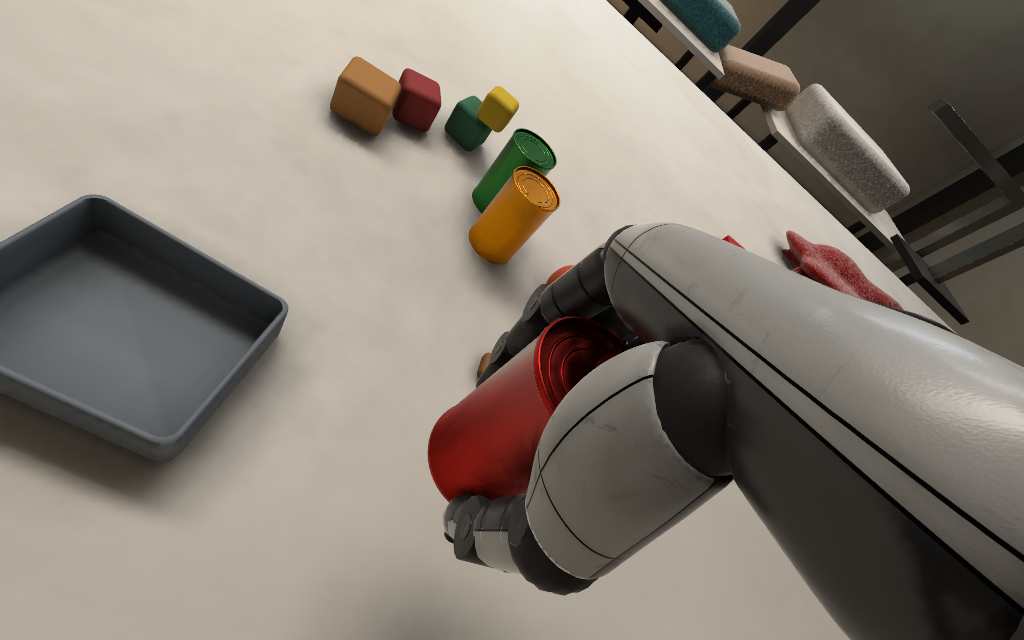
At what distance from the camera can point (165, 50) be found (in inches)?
16.69

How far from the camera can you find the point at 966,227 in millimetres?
2558

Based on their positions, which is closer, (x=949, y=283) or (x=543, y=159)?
(x=543, y=159)

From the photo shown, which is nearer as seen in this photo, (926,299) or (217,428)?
(217,428)

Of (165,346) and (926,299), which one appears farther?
(926,299)

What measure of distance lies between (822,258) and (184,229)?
131.3 cm

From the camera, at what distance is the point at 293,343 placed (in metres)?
0.35

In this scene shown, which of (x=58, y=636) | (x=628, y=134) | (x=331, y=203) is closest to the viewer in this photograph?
(x=58, y=636)

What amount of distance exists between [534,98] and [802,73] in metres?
6.00

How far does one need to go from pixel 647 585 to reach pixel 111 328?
0.48m

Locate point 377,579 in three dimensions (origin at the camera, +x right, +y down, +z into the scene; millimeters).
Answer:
(-92, 177, 304)

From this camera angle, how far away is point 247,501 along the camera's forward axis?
11.25 inches

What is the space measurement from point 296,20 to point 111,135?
306 millimetres

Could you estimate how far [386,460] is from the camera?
1.139ft

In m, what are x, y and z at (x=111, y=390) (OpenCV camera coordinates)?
(-0.245, 0.043, 0.272)

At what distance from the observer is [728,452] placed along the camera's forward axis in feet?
0.29

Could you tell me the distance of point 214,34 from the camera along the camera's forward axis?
1.537ft

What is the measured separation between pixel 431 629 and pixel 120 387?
0.838 feet

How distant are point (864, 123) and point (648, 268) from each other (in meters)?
7.13

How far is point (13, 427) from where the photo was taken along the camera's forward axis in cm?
24.4

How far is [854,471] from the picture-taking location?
2.65 inches

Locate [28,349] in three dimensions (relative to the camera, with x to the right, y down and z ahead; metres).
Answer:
(-0.283, 0.017, 0.261)

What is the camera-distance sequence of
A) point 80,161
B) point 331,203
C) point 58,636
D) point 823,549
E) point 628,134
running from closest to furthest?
point 823,549
point 58,636
point 80,161
point 331,203
point 628,134
